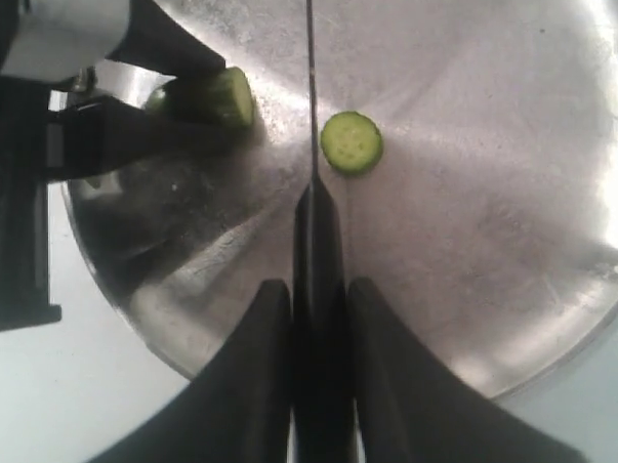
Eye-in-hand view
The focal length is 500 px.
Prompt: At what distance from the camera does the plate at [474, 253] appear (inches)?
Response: Around 9.0 in.

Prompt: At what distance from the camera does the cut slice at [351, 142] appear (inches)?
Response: Around 8.9 in.

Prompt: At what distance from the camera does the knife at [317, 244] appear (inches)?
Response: Around 4.9 in.

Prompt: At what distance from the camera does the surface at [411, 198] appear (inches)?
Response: Around 9.5 in.

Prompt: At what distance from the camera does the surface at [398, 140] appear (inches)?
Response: Around 9.7 in.

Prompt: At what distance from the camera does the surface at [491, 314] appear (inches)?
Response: Around 8.7 in.

